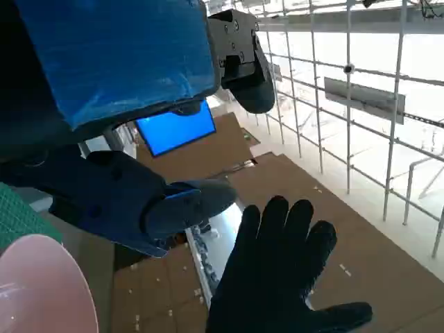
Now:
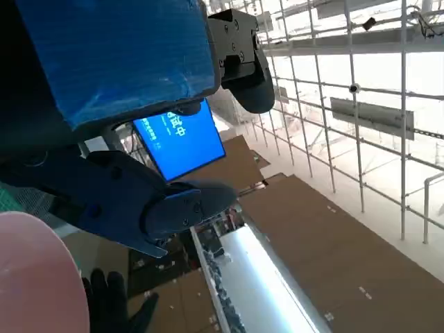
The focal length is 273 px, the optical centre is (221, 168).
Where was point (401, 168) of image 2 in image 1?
[388, 152]
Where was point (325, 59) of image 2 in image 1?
[321, 36]
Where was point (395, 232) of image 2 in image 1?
[377, 213]
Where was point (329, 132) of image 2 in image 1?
[320, 112]
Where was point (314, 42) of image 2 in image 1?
[312, 18]
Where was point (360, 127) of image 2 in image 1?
[351, 109]
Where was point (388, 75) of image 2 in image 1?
[384, 57]
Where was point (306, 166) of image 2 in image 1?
[296, 146]
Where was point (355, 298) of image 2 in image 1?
[335, 275]
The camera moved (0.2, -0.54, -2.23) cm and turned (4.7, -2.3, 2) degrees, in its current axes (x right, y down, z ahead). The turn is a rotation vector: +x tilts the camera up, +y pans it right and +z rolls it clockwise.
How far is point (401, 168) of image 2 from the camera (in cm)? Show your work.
Same point in image 1: (388, 152)
Lens distortion: small
With the camera's turn undone = (388, 152) rotated by (-4.7, 2.3, -2) degrees = (403, 168)
Parallax in x = 403 − 401 = 2 px, too small to triangulate
Depth by eye ≈ 304.1 cm
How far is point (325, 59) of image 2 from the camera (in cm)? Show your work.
Same point in image 1: (321, 36)
Lens distortion: small
With the camera's turn undone = (321, 36) rotated by (-4.7, 2.3, -2) degrees = (326, 57)
Parallax in y = 57 − 59 = -2 px, too small to triangulate
Depth by eye ≈ 358.5 cm
